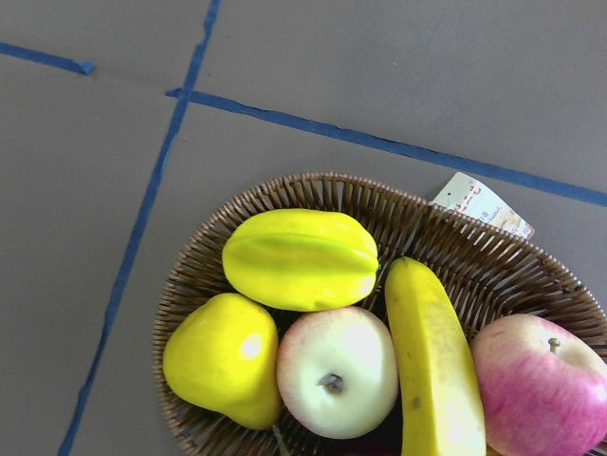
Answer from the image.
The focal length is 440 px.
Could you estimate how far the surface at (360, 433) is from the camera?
10.0 inches

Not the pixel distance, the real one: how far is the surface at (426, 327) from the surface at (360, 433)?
2.8 inches

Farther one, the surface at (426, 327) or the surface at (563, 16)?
the surface at (563, 16)

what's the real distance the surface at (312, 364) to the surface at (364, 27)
10.5 inches

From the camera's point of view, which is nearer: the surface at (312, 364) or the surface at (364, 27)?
the surface at (312, 364)

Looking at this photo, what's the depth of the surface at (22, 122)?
15.1 inches

